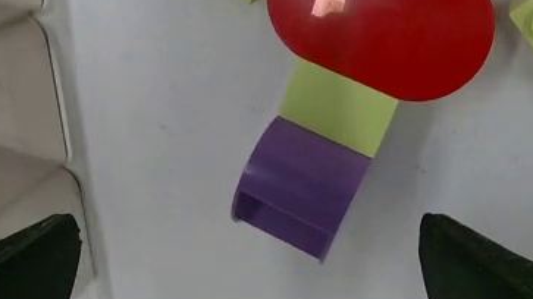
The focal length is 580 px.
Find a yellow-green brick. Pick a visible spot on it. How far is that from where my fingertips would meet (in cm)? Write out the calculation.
Where the fingertips would meet: pixel (244, 227), depth ≈ 14.9 cm
Yellow-green brick: pixel (329, 104), depth ≈ 16.7 cm
Forward = object depth − fingertip depth = 16.7 − 14.9 = 1.8 cm
Right of the fingertips ≈ 2.4 cm
Down from the fingertips ≈ -3.4 cm
Total distance = √(forward² + right² + down²) = √(1.8² + 2.4² + (-3.4)²) = 4.5 cm
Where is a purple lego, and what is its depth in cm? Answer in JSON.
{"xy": [300, 179], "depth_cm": 16.3}
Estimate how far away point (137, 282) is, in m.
0.310
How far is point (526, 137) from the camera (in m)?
0.187
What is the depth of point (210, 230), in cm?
26.8
